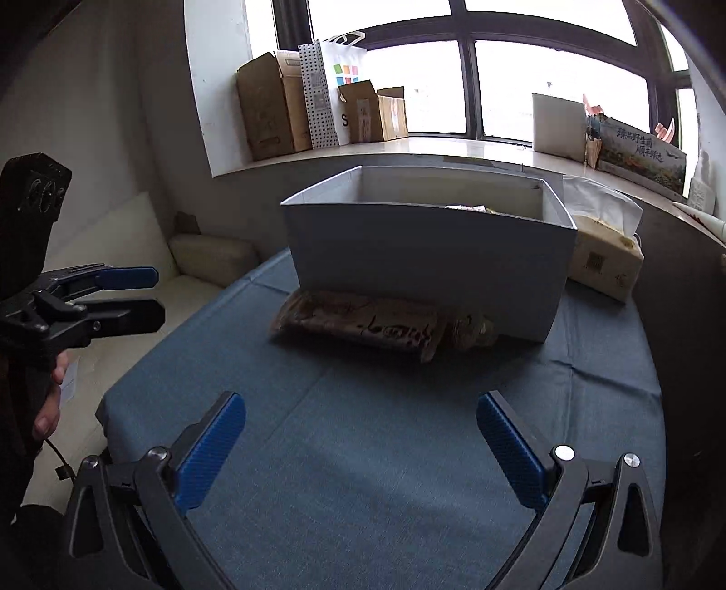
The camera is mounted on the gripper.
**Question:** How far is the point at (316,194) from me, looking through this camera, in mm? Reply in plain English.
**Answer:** Roughly 328 mm from the viewpoint.

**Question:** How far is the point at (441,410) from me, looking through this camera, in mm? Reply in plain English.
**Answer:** Roughly 197 mm from the viewpoint.

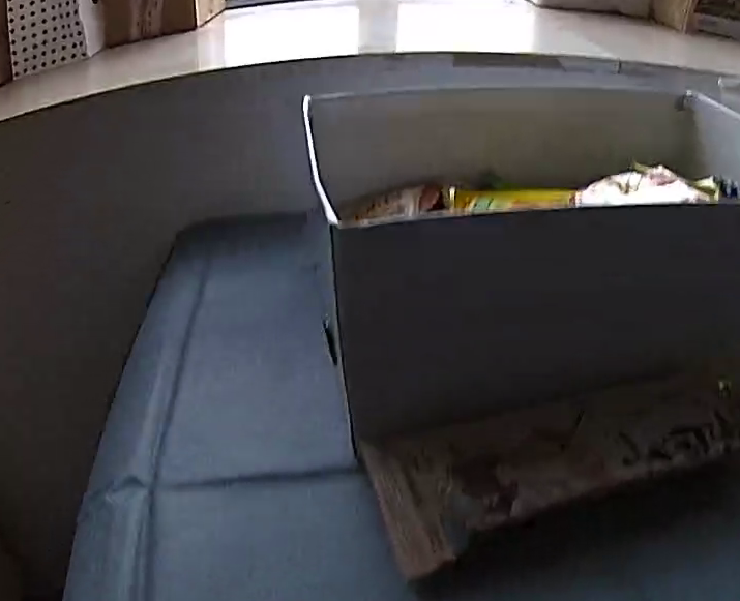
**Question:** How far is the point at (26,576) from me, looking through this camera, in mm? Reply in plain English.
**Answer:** Roughly 773 mm from the viewpoint.

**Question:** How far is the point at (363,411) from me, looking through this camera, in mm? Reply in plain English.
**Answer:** Roughly 275 mm from the viewpoint.

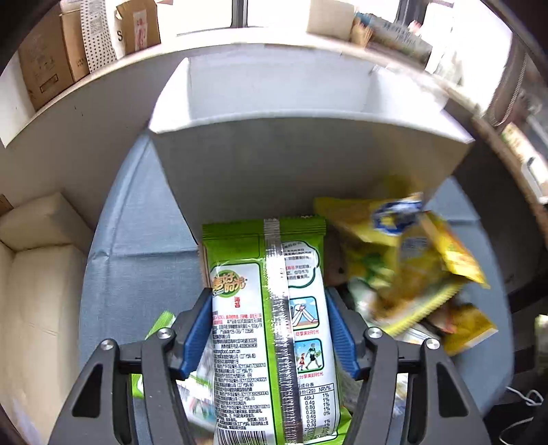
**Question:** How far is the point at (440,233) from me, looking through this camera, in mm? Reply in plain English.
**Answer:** Roughly 146 mm from the viewpoint.

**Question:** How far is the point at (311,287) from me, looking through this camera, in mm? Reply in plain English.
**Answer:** Roughly 108 mm from the viewpoint.

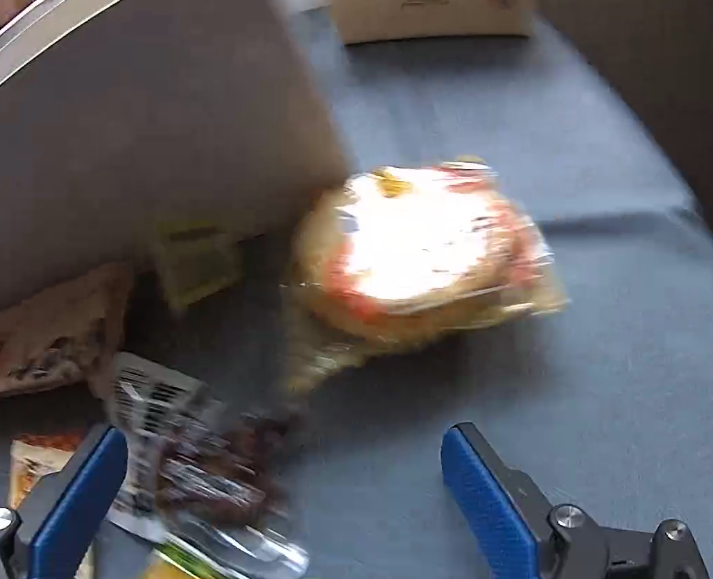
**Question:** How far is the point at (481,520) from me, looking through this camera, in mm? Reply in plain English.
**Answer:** Roughly 88 mm from the viewpoint.

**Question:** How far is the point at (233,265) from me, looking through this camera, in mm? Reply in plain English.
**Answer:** Roughly 174 mm from the viewpoint.

